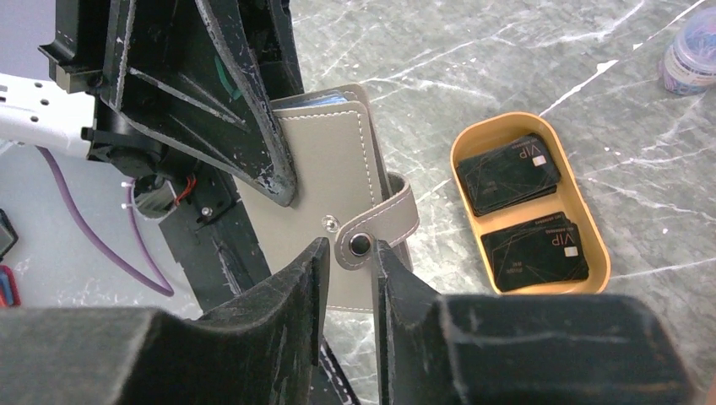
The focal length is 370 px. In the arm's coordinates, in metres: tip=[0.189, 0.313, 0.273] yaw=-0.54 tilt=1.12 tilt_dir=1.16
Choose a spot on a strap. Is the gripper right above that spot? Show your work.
Strap: pixel (388, 223)
Going straight down, the gripper lands at: (355, 248)
Error right in the image: about 0.014 m
Error up in the image: about 0.010 m
Image right, in the arm's axes = (cos(yaw), sin(yaw)) = (cos(-0.54), sin(-0.54)) = (0.858, -0.514)
Image up, in the arm's axes = (-sin(yaw), cos(yaw)) = (0.514, 0.858)
Move = error right * image right + error up * image up = 0.014 * (0.858, -0.514) + 0.010 * (0.514, 0.858) = (0.017, 0.001) m
Goal = tip + move = (0.189, 0.313) + (0.017, 0.001) = (0.206, 0.314) m
Distance to move = sqrt(0.017^2 + 0.001^2) = 0.017 m
Lined up (within 0.02 m)? 0.017 < 0.02, so yes
